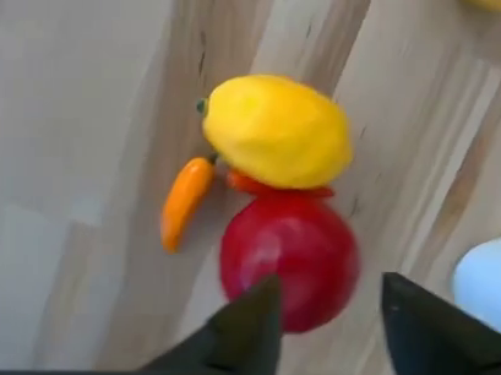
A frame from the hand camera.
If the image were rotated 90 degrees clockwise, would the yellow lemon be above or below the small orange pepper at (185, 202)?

below

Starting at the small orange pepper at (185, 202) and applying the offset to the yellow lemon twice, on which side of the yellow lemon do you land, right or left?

right

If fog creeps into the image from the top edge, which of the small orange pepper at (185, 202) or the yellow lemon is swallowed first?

the yellow lemon

